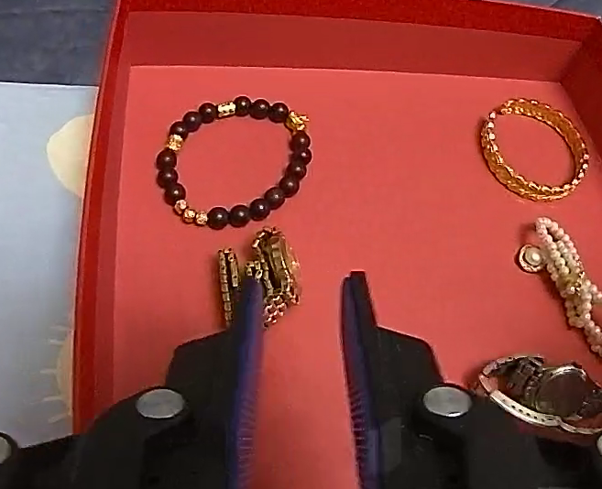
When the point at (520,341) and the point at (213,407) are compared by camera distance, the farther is the point at (520,341).
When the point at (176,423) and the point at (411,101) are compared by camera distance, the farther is the point at (411,101).
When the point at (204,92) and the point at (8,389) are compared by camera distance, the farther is the point at (204,92).
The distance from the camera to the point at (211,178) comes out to 22.0 cm.
